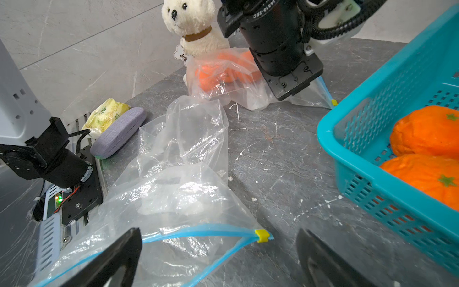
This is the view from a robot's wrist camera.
Does a 0.09 m forward stroke of the gripper carry the fingertips past the orange at (412, 139)? Answer yes or no.

no

With the orange at (412, 139) as reference, answer right or left: where is the plush dog at (188, 16) in the image?

left

The plush dog at (188, 16) is the goal; which way does the orange at (412, 139) move relative to the camera: farther or closer?

farther

To get the orange at (412, 139) to the plush dog at (188, 16), which way does it have to go in the frame: down or up?

up

